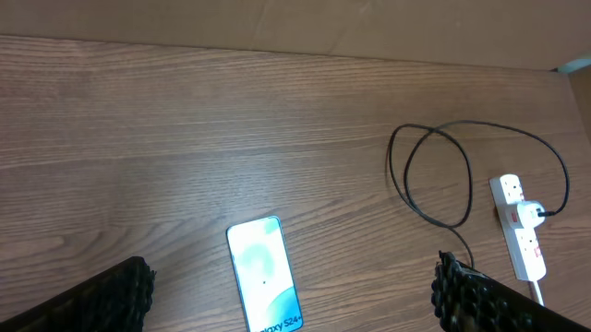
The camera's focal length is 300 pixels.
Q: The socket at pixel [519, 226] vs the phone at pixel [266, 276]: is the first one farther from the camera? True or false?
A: true
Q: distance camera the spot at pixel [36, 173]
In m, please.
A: Looks like 0.350 m.
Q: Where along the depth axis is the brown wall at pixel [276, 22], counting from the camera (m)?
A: 0.431 m or so.
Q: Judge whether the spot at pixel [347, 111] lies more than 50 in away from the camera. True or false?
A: false
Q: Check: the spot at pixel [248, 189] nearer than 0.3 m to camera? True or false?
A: false
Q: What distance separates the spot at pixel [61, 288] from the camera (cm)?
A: 33.5 cm from the camera.
